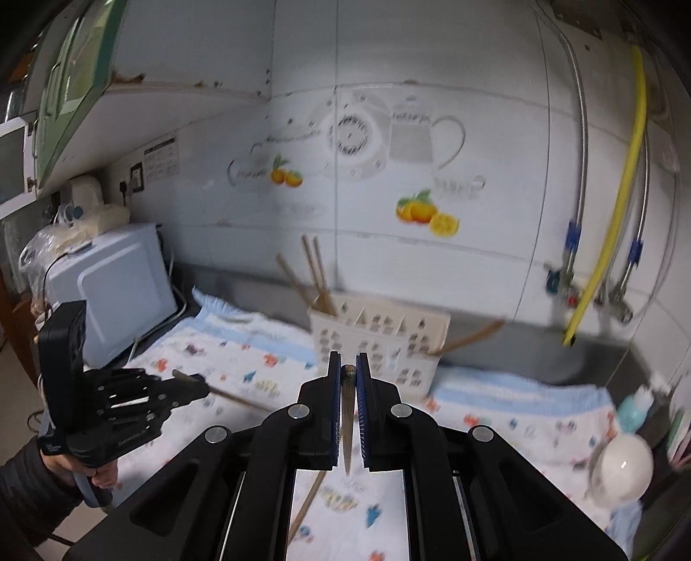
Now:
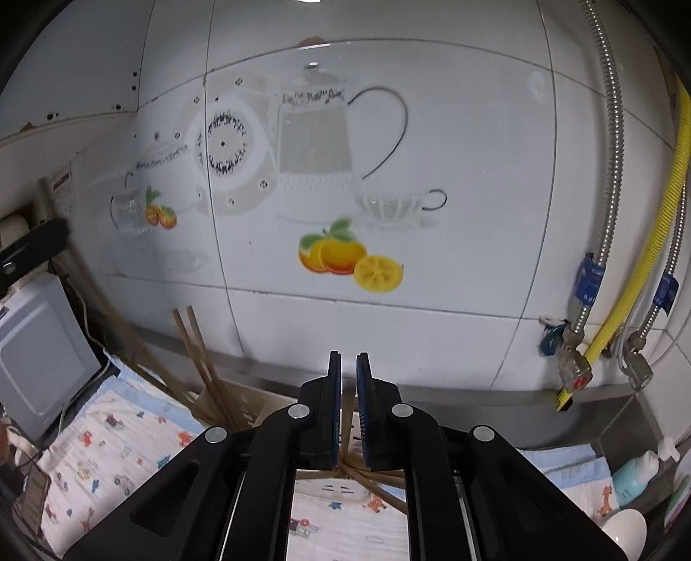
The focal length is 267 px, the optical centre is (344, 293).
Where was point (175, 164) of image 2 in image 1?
[308, 142]
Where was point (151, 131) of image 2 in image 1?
[285, 117]
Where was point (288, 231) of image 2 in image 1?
[390, 195]
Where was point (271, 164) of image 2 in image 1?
[384, 153]
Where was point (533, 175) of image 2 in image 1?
[534, 171]
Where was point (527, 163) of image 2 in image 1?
[531, 164]
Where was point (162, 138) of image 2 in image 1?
[296, 123]
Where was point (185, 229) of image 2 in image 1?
[309, 188]
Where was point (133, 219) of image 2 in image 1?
[255, 178]
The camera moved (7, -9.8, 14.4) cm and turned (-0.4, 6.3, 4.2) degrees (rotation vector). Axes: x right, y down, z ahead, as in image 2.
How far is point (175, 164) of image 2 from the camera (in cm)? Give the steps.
In image 1: (308, 142)
Lens distortion: too large to triangulate
Estimated depth ≈ 23.0 cm
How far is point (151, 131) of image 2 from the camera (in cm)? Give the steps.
In image 1: (285, 117)
Lens distortion: too large to triangulate
Estimated depth ≈ 21.2 cm
